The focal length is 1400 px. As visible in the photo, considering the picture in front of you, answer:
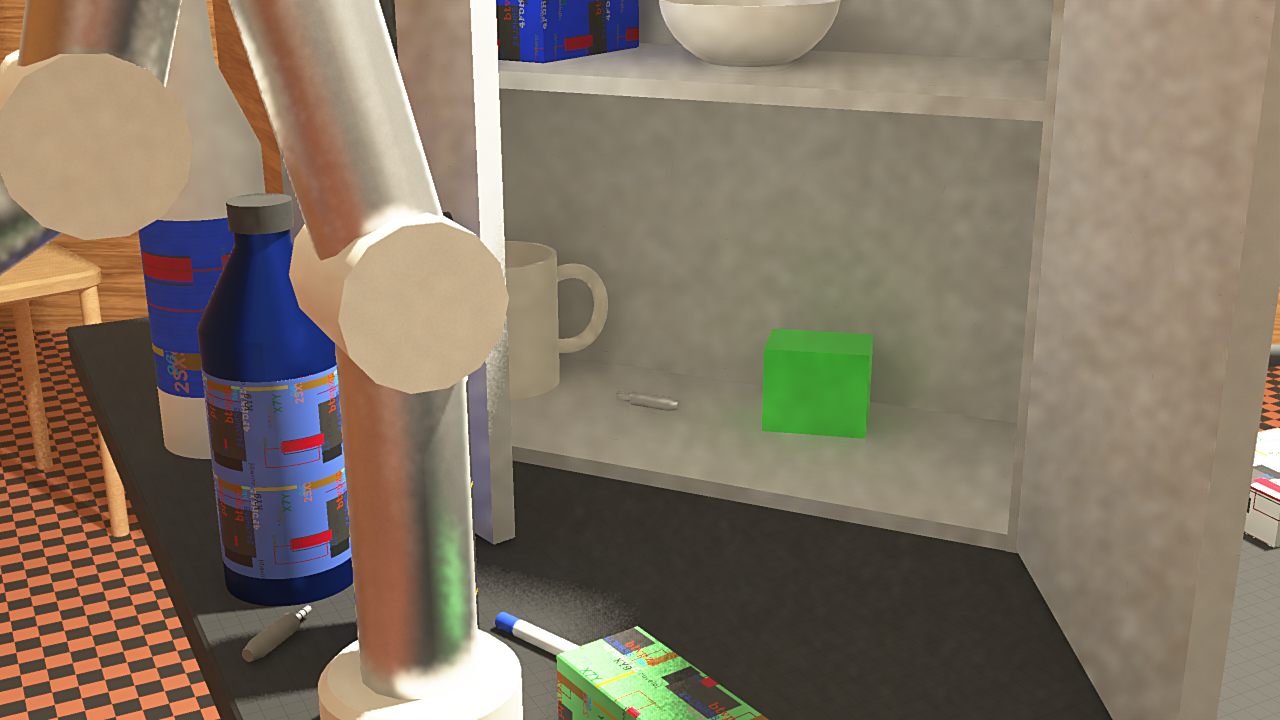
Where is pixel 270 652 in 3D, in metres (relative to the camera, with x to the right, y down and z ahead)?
(-0.170, 0.135, 0.645)

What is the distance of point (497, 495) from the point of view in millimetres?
737

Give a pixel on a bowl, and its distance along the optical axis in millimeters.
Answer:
(749, 29), 765 millimeters

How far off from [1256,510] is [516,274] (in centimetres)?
46.0

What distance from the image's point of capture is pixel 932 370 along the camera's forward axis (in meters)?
0.903

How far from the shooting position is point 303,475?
669mm

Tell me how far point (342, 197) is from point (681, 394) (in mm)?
491

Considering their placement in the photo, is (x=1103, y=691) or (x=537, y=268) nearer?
(x=1103, y=691)

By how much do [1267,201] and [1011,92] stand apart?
256 millimetres

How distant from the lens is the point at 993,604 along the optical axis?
685 millimetres

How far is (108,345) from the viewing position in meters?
1.081

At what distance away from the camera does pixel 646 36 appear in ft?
3.016

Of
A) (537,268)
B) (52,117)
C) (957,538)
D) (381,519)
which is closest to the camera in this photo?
(52,117)

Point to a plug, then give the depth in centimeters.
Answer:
(274,635), 64.4 centimeters

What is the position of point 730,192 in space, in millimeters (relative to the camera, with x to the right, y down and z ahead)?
(60, -111, 927)

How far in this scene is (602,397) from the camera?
0.938 metres

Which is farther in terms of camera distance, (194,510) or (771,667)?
(194,510)

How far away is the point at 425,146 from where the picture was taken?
0.714m

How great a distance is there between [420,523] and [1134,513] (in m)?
0.281
